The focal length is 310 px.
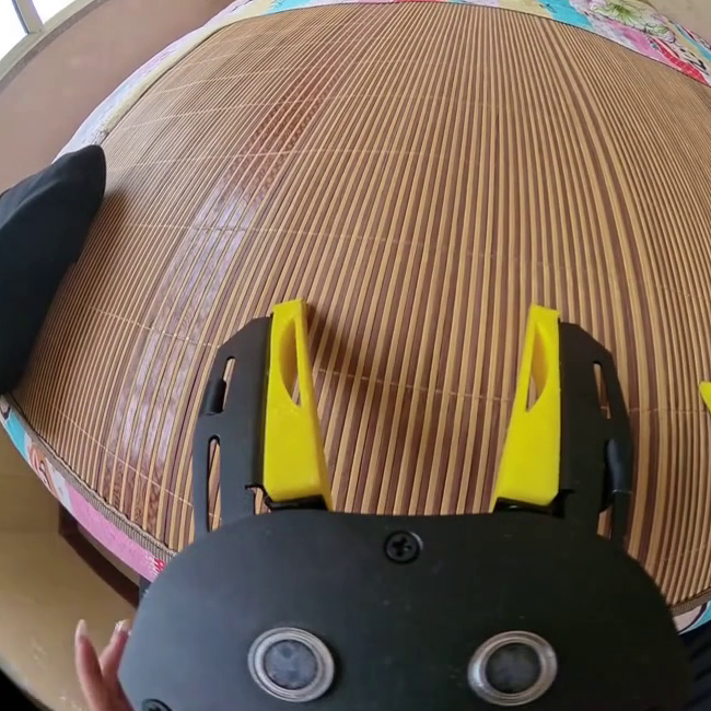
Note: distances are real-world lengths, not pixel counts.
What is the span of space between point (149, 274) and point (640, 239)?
359 millimetres

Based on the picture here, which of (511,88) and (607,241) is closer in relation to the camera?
(607,241)

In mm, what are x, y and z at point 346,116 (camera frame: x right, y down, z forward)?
(-17, -201, 214)

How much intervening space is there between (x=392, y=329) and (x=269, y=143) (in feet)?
0.659

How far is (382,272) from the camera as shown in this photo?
6.54 inches

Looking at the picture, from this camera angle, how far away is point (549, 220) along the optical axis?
155 millimetres

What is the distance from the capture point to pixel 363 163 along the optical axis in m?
0.194

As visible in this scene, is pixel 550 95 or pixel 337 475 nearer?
pixel 337 475

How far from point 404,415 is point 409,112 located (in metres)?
0.239

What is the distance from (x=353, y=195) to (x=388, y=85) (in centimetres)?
15.4

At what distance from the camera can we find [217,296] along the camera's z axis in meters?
0.184

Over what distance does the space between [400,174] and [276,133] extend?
0.131 meters

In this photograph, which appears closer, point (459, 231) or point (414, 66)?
point (459, 231)

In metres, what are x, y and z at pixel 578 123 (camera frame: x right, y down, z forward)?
(0.195, -0.208, 0.176)

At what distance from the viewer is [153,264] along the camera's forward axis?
0.682ft

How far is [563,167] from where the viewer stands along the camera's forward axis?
16.5cm

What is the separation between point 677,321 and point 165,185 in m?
0.420

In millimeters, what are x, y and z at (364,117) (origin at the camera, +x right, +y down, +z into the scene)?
(0, -197, 210)

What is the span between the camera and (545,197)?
0.160 m

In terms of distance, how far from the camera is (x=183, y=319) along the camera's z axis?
185mm

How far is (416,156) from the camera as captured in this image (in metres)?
0.187
